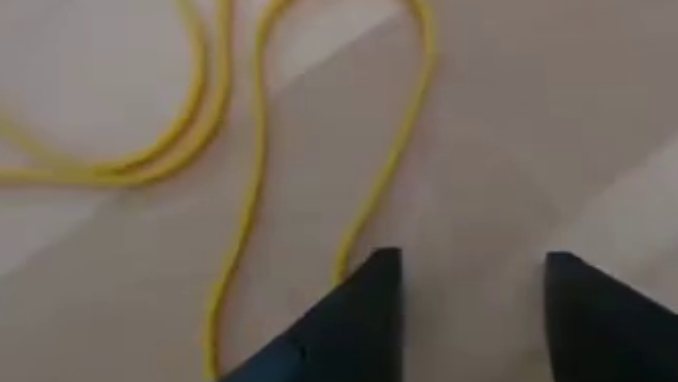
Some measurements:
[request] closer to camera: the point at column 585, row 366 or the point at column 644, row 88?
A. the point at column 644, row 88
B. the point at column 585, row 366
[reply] B
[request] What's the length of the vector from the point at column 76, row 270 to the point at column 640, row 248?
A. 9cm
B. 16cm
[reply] A
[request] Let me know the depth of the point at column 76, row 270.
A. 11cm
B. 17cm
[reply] A
